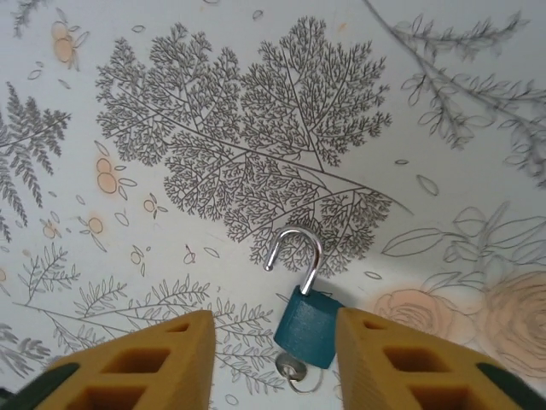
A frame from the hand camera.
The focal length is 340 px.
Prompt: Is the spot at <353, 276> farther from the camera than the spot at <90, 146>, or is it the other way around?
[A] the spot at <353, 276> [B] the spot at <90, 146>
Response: B

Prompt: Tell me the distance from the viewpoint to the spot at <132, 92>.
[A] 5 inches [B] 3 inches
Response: A

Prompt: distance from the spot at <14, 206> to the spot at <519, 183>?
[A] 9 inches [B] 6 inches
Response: A

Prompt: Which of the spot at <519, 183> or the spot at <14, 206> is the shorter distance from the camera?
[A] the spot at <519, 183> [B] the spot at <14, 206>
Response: A

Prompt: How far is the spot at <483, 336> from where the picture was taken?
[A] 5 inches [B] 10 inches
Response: A

